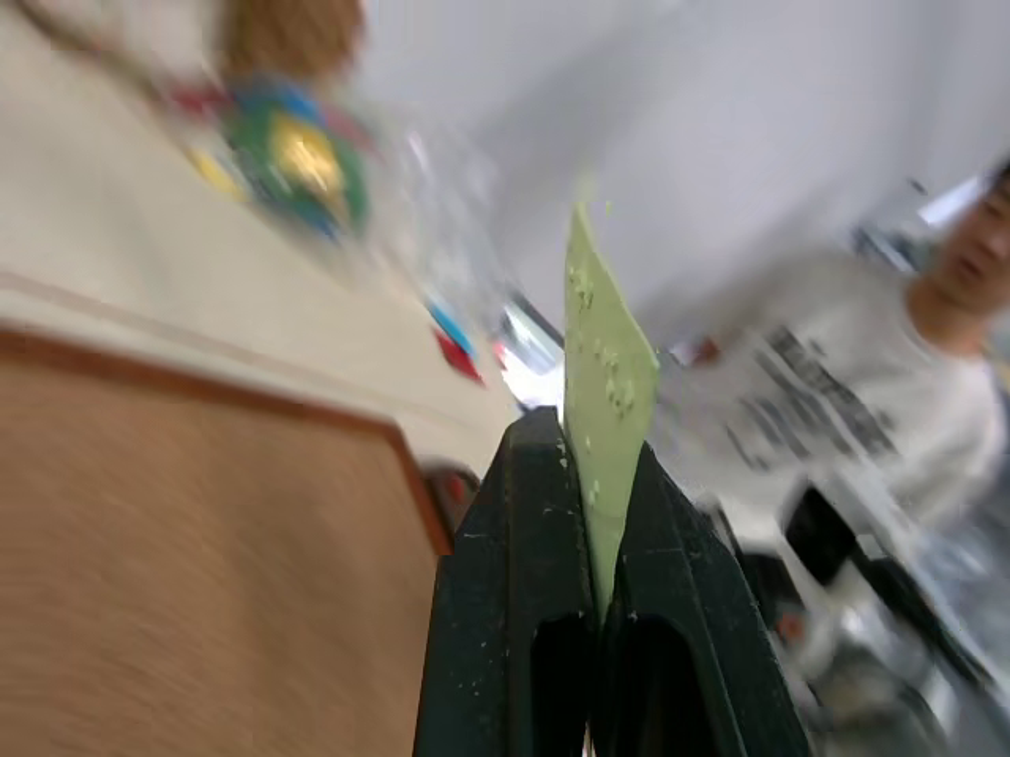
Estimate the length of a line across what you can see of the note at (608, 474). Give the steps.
Actual span ~ 3.4 cm
Opposite edges: (606, 606), (613, 280)
Span in the image = sqrt((613 - 606)**2 + (606 - 280)**2) = 326 px
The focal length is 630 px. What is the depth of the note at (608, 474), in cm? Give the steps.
Distance from the camera = focal length * actual span / span in the image = 630 * 3.4 / 326 = 6.6 cm
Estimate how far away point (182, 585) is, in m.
0.229
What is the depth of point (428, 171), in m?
0.521
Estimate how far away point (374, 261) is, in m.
0.510
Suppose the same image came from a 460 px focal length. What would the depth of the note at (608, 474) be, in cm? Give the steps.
Distance from the camera = focal length * actual span / span in the image = 460 * 3.4 / 326 = 4.8 cm
